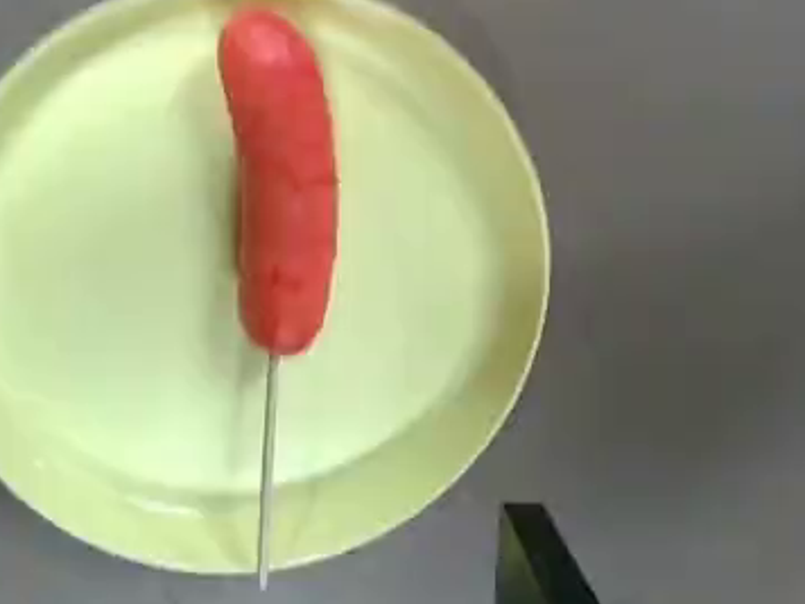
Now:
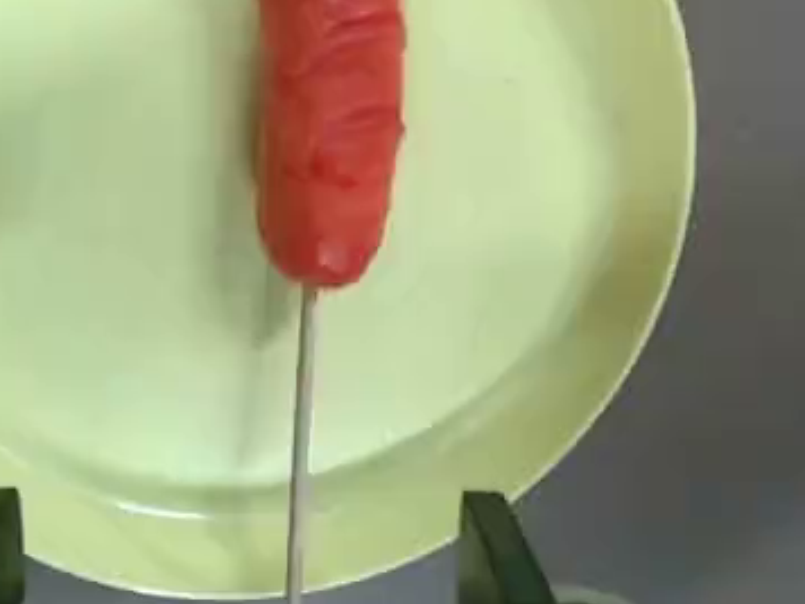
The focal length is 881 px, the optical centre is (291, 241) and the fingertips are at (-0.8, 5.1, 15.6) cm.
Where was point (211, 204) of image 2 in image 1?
[205, 295]
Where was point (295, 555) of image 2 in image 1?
[263, 543]
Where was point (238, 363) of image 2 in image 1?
[226, 402]
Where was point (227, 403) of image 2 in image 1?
[218, 431]
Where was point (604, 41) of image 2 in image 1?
[487, 184]
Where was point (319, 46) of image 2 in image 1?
[279, 198]
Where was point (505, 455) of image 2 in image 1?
[424, 470]
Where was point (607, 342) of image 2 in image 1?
[494, 390]
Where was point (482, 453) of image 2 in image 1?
[406, 469]
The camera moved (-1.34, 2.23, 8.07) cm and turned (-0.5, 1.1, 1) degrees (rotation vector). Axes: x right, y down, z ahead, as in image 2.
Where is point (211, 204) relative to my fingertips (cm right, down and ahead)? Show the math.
Match in image 1: (205, 295)
Lens distortion: small
Corrected for the turn = (205, 295) rotated by (0.5, -1.1, -1) degrees = (189, 289)
Parallax in y = 289 - 204 = 85 px
Pixels from centre = 289 - 241 = 48 px
Depth = (focal length * move down - pixels from centre * move ahead) / parallax = (881 * 2.23 - 48 * 8.07) / 85 = (1964.63 - 387.36) / 85 = 1577.27 / 85 = 18.6 cm
Right of the camera = (x - centre x) * depth / focal length = (211 - 291) * 18.6 / 881 = -1.7 cm
Down from the camera = (y - centre y) * depth / focal length = (204 - 241) * 18.6 / 881 = -0.8 cm
Offset = (right, down, depth) - fingertips = (-1.7, -0.8, 18.6) - (-0.8, 5.1, 15.6) = (-0.9, -5.9, 3.0) cm
Between the fingers? no
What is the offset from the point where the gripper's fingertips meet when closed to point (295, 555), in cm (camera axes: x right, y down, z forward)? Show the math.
Match in image 1: (263, 543)
Lens distortion: small
Corrected for the turn = (263, 543) rotated by (0.5, -1.1, -1) degrees = (251, 535)
Parallax in x = 251 - 295 = -44 px
Pixels from centre = 251 - 291 = -40 px
Depth = (focal length * move right - pixels from centre * move ahead) / parallax = (881 * (-1.34) - (-40) * 8.07) / (-44) = (-1180.54 - (-322.8)) / (-44) = -857.74 / (-44) = 19.5 cm
Right of the camera = (x - centre x) * depth / focal length = (295 - 291) * 19.5 / 881 = 0.1 cm
Down from the camera = (y - centre y) * depth / focal length = (555 - 241) * 19.5 / 881 = 7.0 cm
Offset = (right, down, depth) - fingertips = (0.1, 7.0, 19.5) - (-0.8, 5.1, 15.6) = (0.9, 1.9, 3.9) cm
Between the fingers? no
